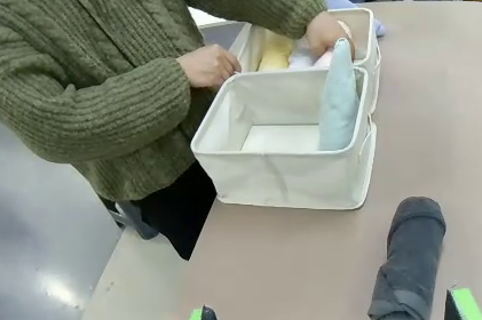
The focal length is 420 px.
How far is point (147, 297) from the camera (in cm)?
174.6
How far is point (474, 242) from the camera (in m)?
0.601
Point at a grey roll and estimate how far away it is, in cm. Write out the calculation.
Position in the image: (408, 264)
Edge pixels: (384, 260), (437, 273)
Apparent size = sqrt((437 - 384)**2 + (273 - 260)**2) = 55 px
Real size ~ 7.5 cm
Distance from the camera = focal length * real size / apparent size = 420 * 7.5 / 55 = 57.3 cm
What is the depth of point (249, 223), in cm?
73.2
